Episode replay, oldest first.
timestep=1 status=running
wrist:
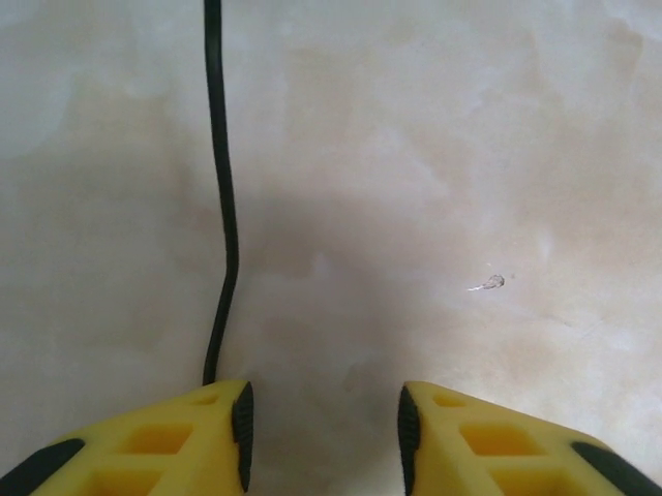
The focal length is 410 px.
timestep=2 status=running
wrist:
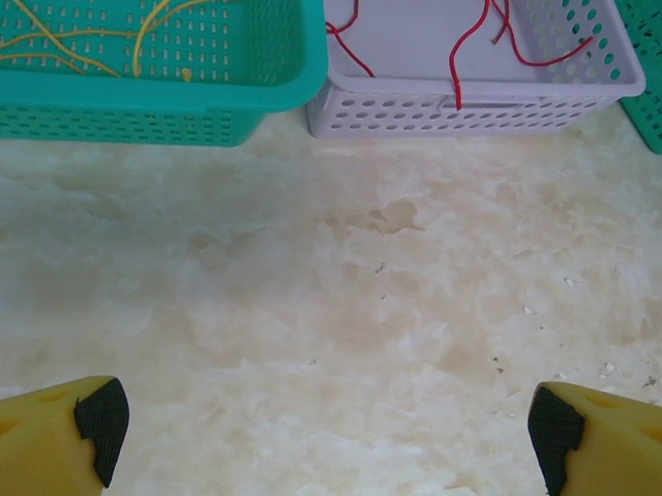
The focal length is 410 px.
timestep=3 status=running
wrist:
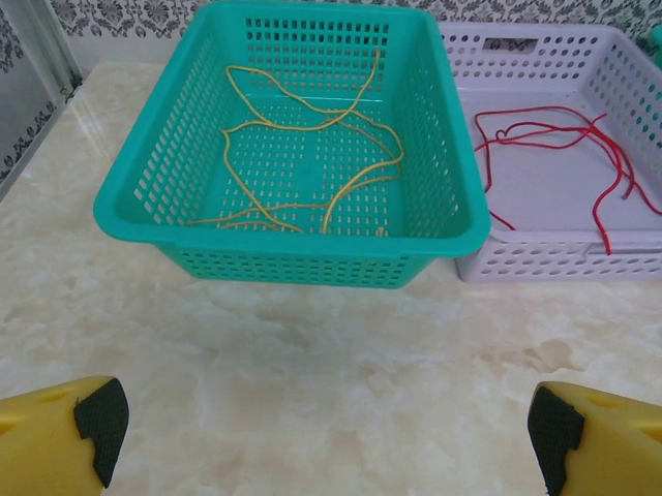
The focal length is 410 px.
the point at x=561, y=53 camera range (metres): 0.509
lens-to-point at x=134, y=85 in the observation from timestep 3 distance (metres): 0.536
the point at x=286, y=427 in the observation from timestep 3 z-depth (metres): 0.285
